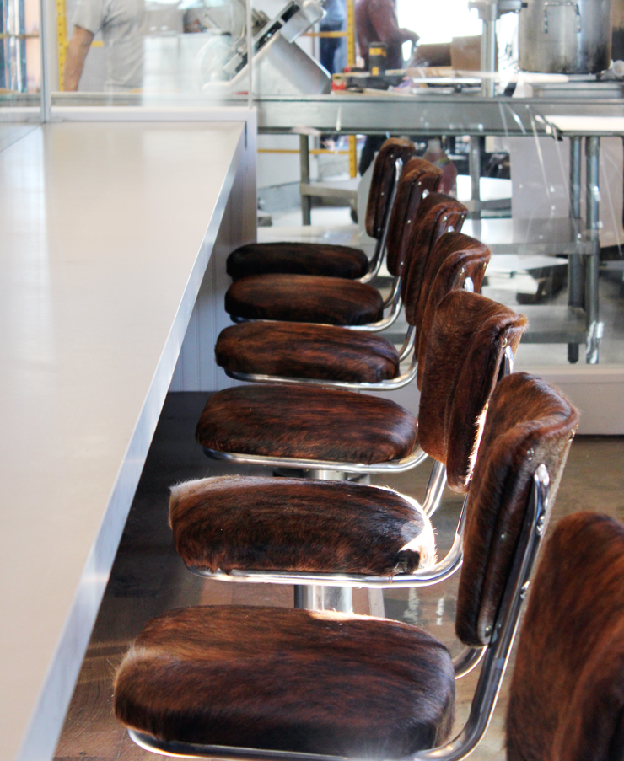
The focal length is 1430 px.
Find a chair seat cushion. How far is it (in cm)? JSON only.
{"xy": [298, 527], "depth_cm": 216.0}
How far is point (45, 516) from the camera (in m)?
1.451
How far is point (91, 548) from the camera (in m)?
1.407
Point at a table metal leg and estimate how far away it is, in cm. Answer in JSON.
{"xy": [574, 259], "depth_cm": 466.3}
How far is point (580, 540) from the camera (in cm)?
152.4
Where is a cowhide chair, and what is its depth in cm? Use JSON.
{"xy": [438, 437], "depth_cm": 228.6}
